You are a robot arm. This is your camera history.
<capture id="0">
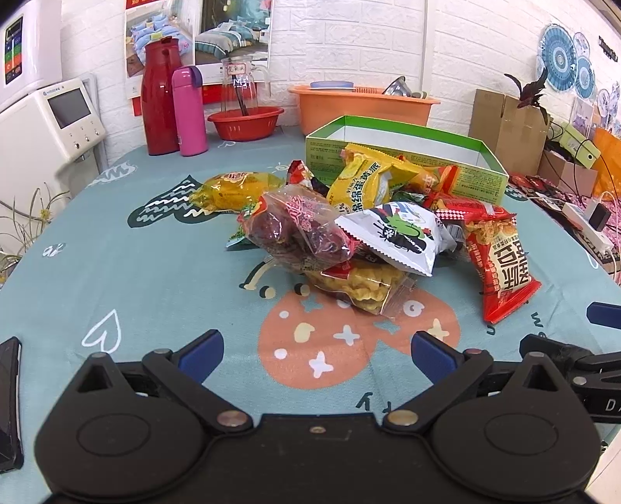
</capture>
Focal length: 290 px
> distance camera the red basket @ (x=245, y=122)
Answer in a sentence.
The red basket @ (x=245, y=122) sits about 0.553 m away.
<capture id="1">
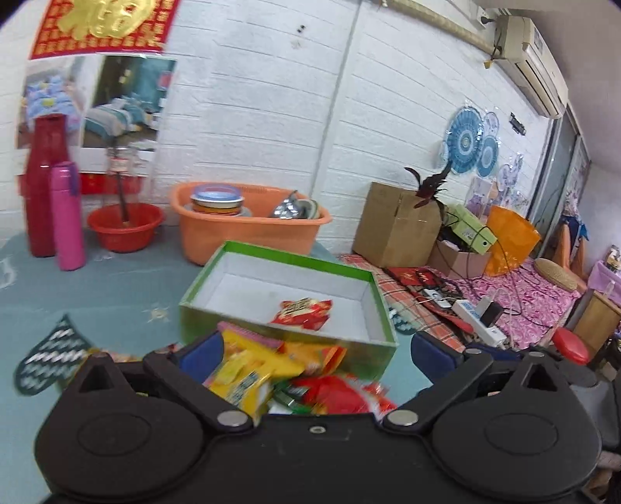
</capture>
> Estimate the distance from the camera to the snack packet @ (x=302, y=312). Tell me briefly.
Around 0.409 m.
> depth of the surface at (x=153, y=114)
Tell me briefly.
Somewhere near 0.492 m.
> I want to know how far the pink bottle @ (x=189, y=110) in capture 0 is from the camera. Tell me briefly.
0.478 m, roughly.
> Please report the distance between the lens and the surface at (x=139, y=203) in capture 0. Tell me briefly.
Maybe 0.367 m.
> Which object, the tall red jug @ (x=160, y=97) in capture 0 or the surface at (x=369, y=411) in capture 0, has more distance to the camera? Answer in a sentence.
The farther one is the tall red jug @ (x=160, y=97) in capture 0.
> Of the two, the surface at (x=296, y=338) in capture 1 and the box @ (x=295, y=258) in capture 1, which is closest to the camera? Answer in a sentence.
The surface at (x=296, y=338) in capture 1 is closer to the camera.
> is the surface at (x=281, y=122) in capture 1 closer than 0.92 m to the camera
yes
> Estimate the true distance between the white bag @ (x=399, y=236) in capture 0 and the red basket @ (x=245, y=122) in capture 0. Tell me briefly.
Around 0.507 m.
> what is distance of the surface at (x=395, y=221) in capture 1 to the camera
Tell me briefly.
0.837 m.
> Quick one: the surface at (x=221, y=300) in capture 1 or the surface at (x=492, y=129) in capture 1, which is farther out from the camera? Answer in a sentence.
The surface at (x=492, y=129) in capture 1 is the farther one.
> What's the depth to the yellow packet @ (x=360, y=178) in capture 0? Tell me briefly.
0.278 m from the camera.
